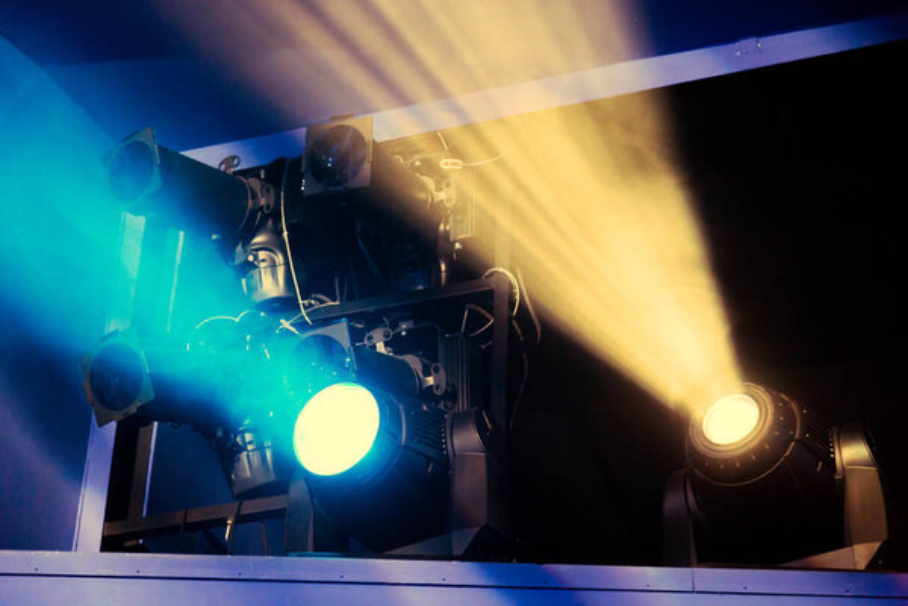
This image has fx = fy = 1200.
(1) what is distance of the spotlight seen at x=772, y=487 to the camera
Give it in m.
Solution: 2.140 m
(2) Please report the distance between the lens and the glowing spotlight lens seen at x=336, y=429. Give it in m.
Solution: 2.293 m
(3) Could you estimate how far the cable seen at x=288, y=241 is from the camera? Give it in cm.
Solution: 275.2 cm
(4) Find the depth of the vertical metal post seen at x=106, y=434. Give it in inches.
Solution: 116.6 in
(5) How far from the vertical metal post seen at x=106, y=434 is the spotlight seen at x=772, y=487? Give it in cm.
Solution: 164.9 cm
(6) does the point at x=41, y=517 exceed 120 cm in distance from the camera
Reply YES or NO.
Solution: YES
